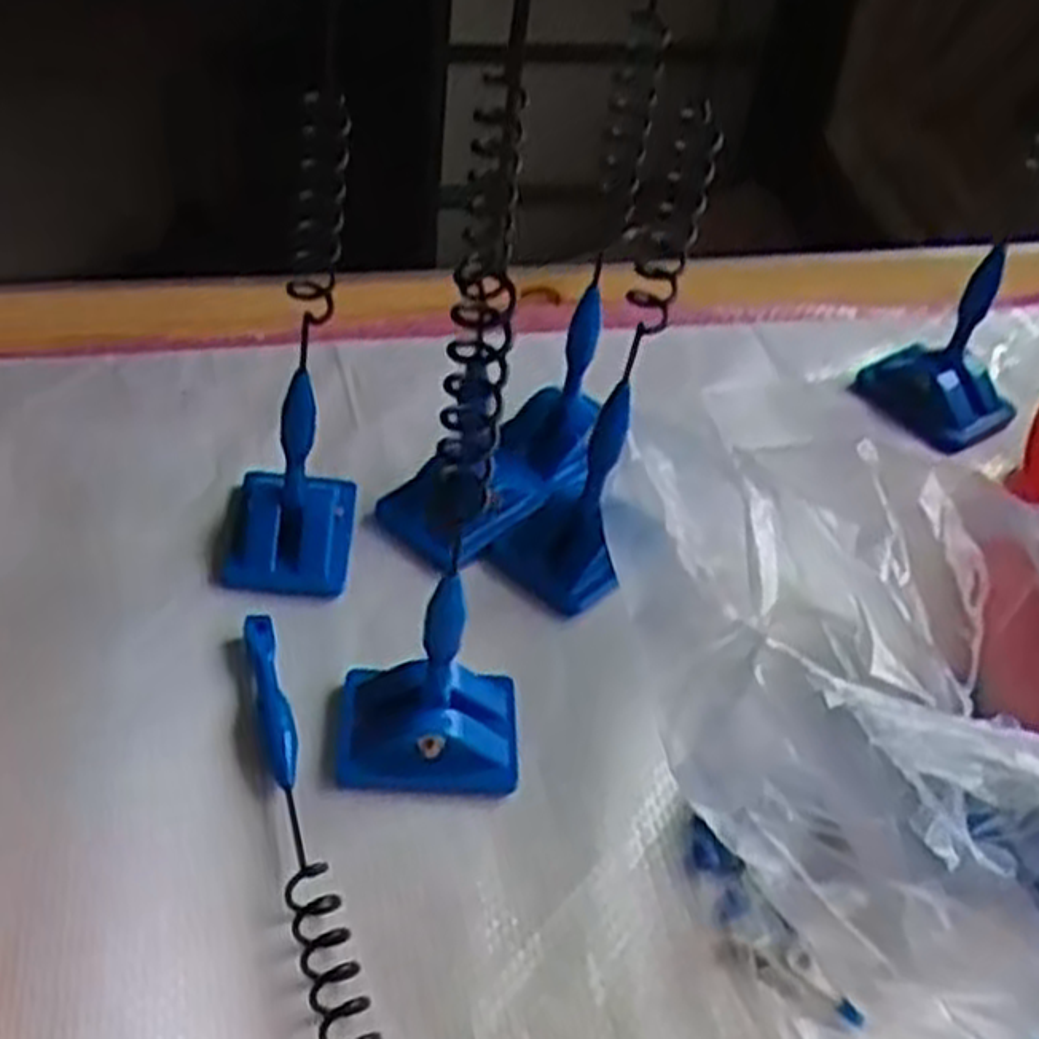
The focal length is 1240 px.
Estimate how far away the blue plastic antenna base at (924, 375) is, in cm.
40.7
